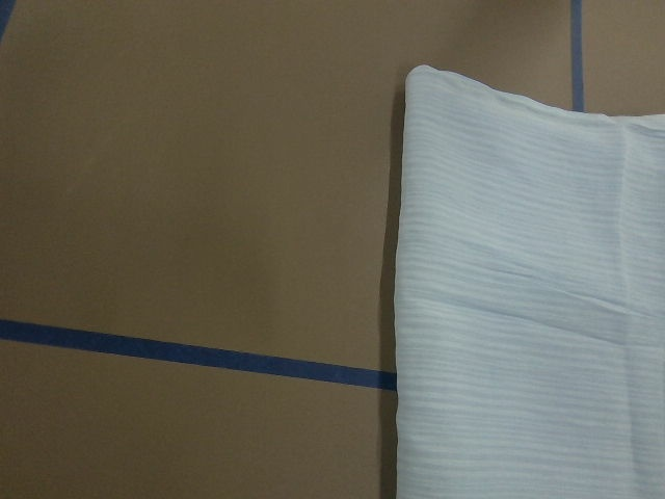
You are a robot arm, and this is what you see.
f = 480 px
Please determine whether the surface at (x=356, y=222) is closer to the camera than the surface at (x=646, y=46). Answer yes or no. yes
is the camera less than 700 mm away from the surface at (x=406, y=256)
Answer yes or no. yes
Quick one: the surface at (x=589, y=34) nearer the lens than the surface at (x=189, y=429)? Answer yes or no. no
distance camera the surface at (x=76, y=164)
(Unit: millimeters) about 276 mm
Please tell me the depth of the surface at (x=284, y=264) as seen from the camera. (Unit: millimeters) about 287 mm
